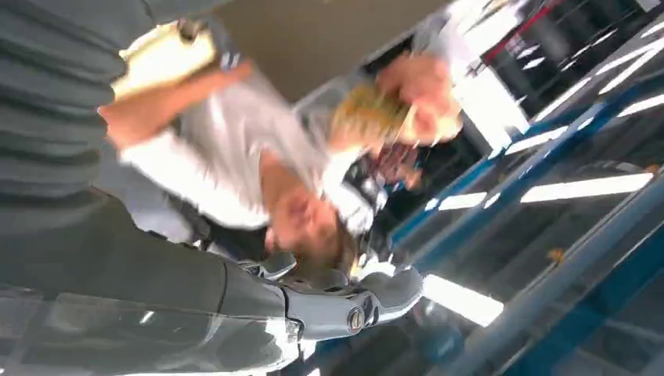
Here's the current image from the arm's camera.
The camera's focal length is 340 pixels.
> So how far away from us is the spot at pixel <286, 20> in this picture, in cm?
48.3 centimeters.
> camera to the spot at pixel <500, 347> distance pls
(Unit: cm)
232.3 centimeters.
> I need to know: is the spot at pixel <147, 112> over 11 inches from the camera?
Yes.
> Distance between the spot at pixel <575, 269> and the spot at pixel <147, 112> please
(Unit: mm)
2767 millimeters.
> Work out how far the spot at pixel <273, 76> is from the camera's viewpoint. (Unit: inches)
18.0 inches.
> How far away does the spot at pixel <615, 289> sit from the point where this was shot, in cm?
199.9 centimeters.
